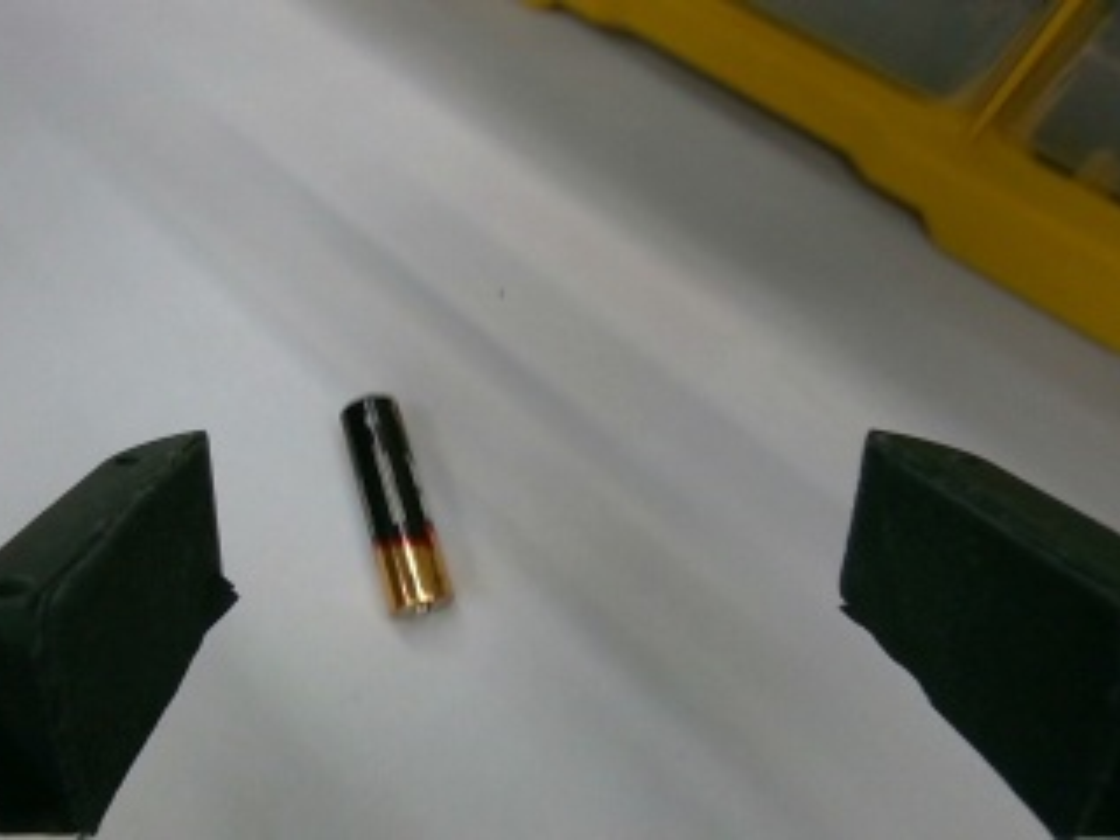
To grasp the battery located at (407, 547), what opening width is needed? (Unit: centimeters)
1.2 cm
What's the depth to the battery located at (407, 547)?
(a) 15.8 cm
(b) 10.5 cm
a
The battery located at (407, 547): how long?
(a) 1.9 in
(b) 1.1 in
a
